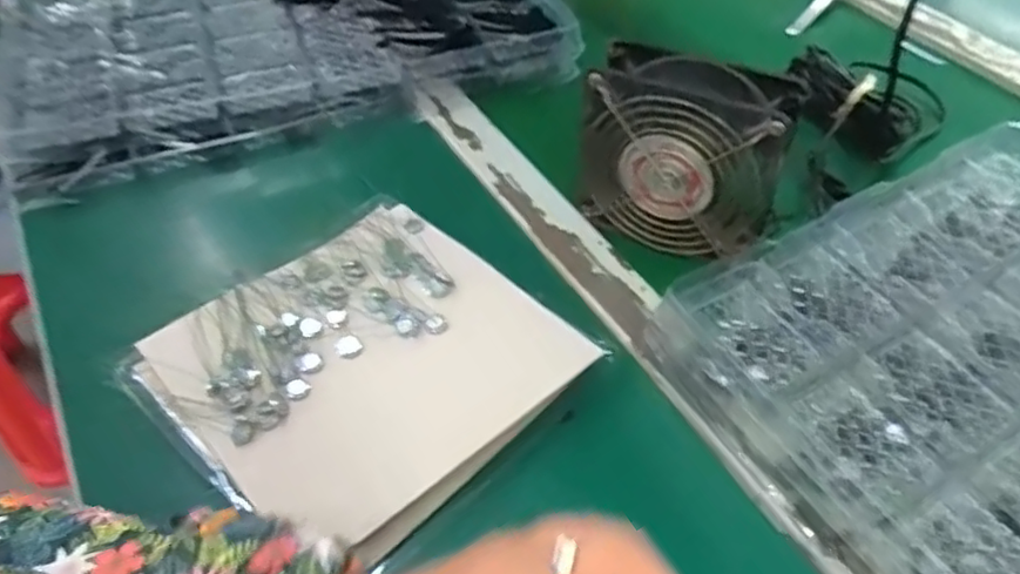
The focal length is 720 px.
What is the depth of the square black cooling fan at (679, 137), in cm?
44.8
